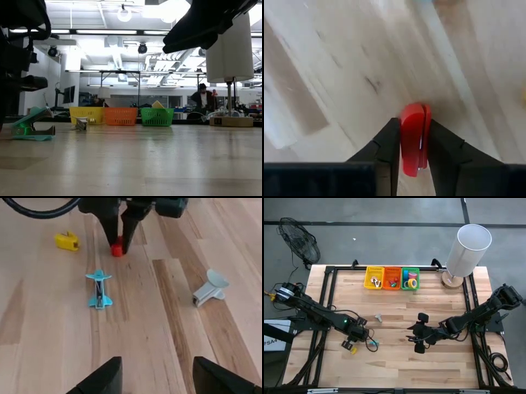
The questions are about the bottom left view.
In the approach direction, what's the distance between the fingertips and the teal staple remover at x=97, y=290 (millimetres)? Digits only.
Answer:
211
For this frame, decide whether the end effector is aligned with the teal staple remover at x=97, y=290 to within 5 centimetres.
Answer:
no
